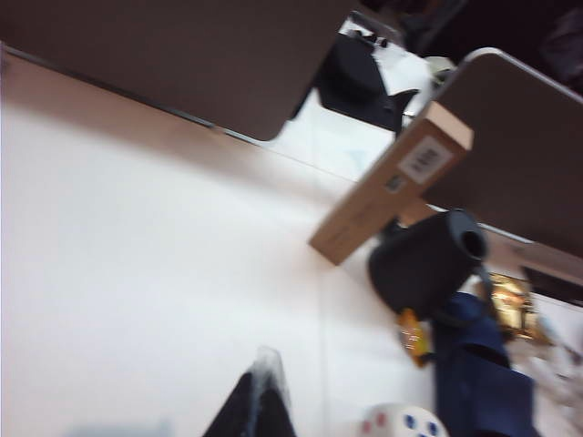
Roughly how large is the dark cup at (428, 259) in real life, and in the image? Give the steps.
Physical size ≈ 19.2 cm
Endpoints: (382, 299), (474, 220)
Apparent size = √((474 − 382)² + (299 − 220)²) = 121 px
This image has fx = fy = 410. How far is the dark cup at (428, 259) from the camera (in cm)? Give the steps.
Distance = focal length × physical size ÷ apparent size = 410 × 19.2 ÷ 121 = 65.1 cm
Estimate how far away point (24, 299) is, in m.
0.455
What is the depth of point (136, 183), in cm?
60.4
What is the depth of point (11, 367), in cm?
41.6
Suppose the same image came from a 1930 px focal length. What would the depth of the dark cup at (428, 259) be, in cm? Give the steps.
Distance = focal length × physical size ÷ apparent size = 1930 × 19.2 ÷ 121 = 306.2 cm
